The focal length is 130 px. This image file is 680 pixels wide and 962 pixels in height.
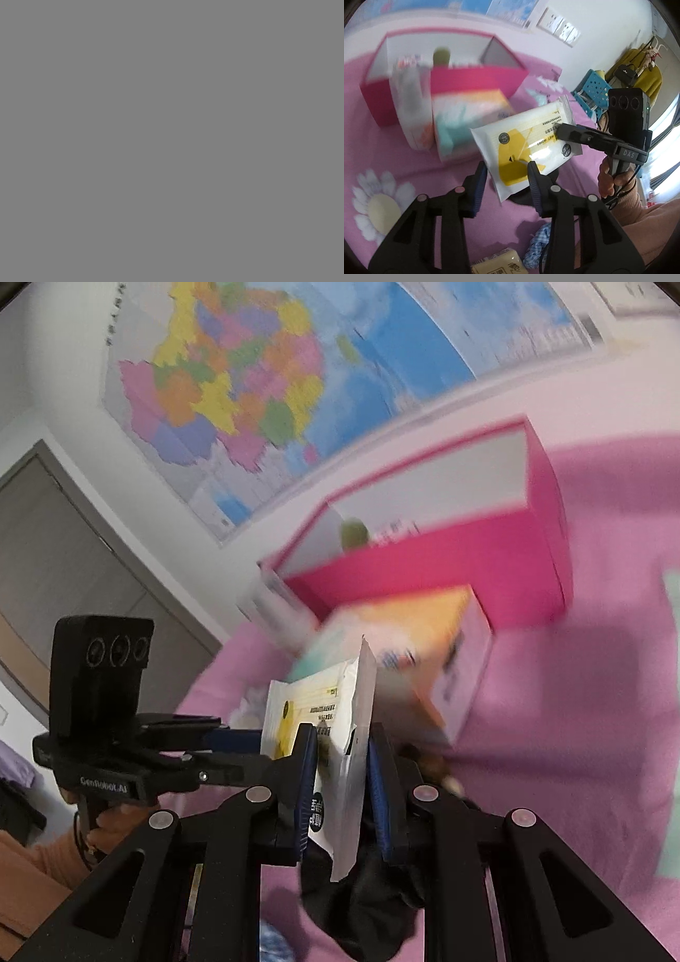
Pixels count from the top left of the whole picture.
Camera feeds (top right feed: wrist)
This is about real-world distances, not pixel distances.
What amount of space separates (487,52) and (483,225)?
0.392 m

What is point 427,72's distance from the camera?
0.311ft

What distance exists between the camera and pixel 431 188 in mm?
135

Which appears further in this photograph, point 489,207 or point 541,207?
point 489,207

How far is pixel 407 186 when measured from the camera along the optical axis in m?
0.120

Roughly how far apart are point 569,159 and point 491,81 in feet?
0.784

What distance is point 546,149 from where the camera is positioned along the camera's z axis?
0.129 metres

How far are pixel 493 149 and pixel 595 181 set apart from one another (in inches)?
12.54

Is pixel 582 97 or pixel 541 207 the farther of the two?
pixel 582 97

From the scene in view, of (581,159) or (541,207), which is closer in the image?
(541,207)

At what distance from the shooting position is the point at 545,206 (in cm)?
6.3

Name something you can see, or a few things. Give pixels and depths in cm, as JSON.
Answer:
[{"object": "wipes pack", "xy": [522, 137], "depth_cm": 12.3}, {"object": "pink cloth", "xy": [407, 160], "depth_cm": 13.7}, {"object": "open pink box", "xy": [474, 82], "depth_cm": 18.3}, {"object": "tissue pack", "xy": [461, 111], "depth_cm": 15.3}]

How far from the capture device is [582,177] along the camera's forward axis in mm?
260

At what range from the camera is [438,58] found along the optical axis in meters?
0.144

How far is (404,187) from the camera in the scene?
117mm

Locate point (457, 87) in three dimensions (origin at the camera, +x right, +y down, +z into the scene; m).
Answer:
(-0.073, -0.066, 0.172)

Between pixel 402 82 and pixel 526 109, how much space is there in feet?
0.856

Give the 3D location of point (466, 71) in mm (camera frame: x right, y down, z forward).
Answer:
(-56, -83, 157)
